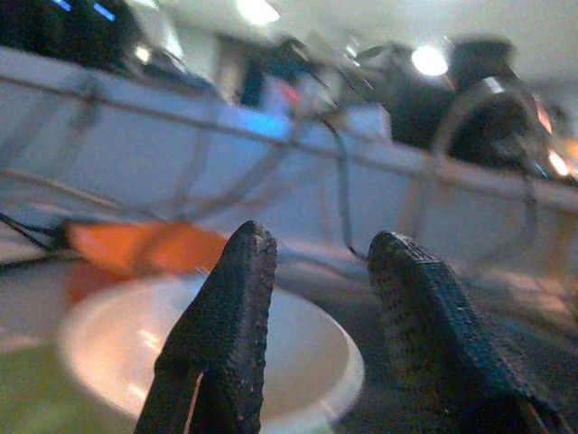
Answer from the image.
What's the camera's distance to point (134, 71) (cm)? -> Roughly 52.4 centimetres
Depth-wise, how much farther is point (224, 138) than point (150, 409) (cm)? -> Roughly 50.9 centimetres
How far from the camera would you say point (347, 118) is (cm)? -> Roughly 59.0 centimetres
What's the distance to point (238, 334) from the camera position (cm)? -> Roughly 6.3 centimetres
